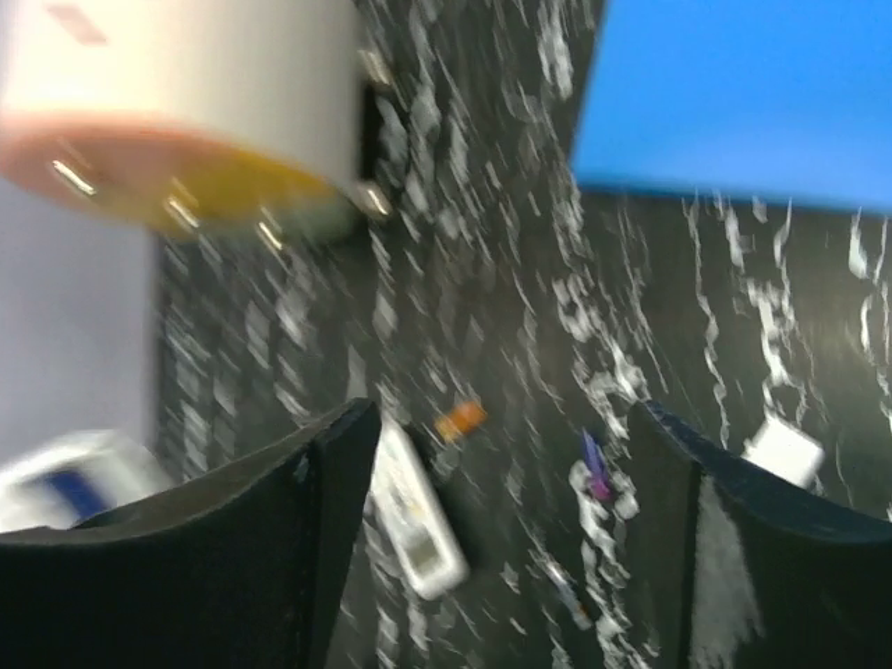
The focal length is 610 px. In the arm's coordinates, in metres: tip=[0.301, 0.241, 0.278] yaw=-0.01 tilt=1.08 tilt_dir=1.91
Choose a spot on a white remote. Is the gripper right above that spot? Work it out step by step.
White remote: at (417, 526)
Going straight down, the gripper lands at: (742, 406)
Offset right in the image ≈ -0.246 m
Offset up in the image ≈ -0.093 m
Image right, in the arm's axes = (cos(yaw), sin(yaw)) = (cos(-0.01), sin(-0.01)) = (1.000, -0.010)
Image up, in the arm's axes = (-sin(yaw), cos(yaw)) = (0.010, 1.000)
Move = offset right × image right + offset up × image up = -0.246 × (1.000, -0.010) + (-0.093) × (0.010, 1.000) = (-0.247, -0.091) m
New position = tip + move = (0.301, 0.241) + (-0.247, -0.091) = (0.054, 0.150) m
Distance to move = √((-0.247)² + (-0.091)²) = 0.263 m
Lined up (within 0.02 m)? 0.263 ≥ 0.02, so no
